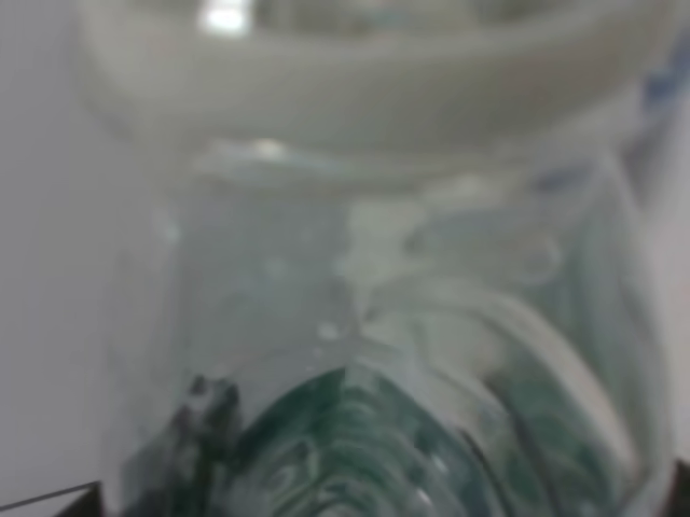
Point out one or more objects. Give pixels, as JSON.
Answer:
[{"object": "bottle", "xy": [367, 354]}]

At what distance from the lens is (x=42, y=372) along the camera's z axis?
218mm

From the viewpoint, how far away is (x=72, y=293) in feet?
0.69

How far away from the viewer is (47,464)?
0.23 m

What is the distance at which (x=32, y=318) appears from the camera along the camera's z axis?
211 millimetres

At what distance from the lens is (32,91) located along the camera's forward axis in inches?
7.41

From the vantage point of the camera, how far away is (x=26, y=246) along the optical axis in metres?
0.20

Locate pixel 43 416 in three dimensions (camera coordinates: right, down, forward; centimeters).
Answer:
(-10.2, 5.5, 22.5)

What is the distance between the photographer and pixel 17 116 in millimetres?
189

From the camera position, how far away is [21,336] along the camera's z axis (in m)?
0.21

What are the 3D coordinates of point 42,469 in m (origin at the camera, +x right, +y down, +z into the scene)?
(-0.106, 0.076, 0.234)
